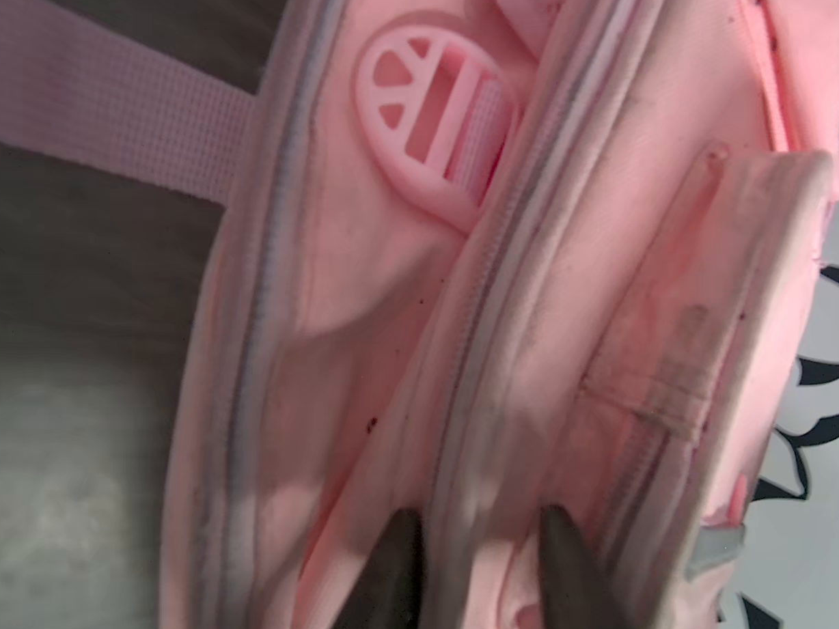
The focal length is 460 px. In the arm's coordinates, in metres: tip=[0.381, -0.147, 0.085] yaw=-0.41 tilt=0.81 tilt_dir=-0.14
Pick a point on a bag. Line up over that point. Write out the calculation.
Bag: pixel (585, 238)
Where the gripper would land: (470, 542)
Gap right in the image ≈ 0.025 m
Gap up in the image ≈ 0.057 m
Image right, in the arm's axes = (cos(yaw), sin(yaw)) = (cos(-0.41), sin(-0.41)) = (0.917, -0.399)
Image up, in the arm's axes = (-sin(yaw), cos(yaw)) = (0.399, 0.917)
Move = gap right × image right + gap up × image up = 0.025 × (0.917, -0.399) + 0.057 × (0.399, 0.917) = (0.046, 0.042) m
New position = tip + move = (0.381, -0.147) + (0.046, 0.042) = (0.427, -0.105) m
Distance to move = √(0.046² + 0.042²) = 0.062 m
Lined up to begin with (within 0.02 m)? 0.062 ≥ 0.02, so no
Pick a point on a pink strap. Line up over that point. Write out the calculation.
Pink strap: pixel (16, 61)
Where the gripper would land: (470, 542)
Gap right in the image ≈ -0.048 m
Gap up in the image ≈ 0.087 m
Image right, in the arm's axes = (cos(yaw), sin(yaw)) = (cos(-0.41), sin(-0.41)) = (0.917, -0.399)
Image up, in the arm's axes = (-sin(yaw), cos(yaw)) = (0.399, 0.917)
Move = gap right × image right + gap up × image up = -0.048 × (0.917, -0.399) + 0.087 × (0.399, 0.917) = (-0.009, 0.099) m
New position = tip + move = (0.381, -0.147) + (-0.009, 0.099) = (0.372, -0.048) m
Distance to move = √((-0.009)² + 0.099²) = 0.099 m
Lined up to begin with (within 0.02 m)? 0.099 ≥ 0.02, so no
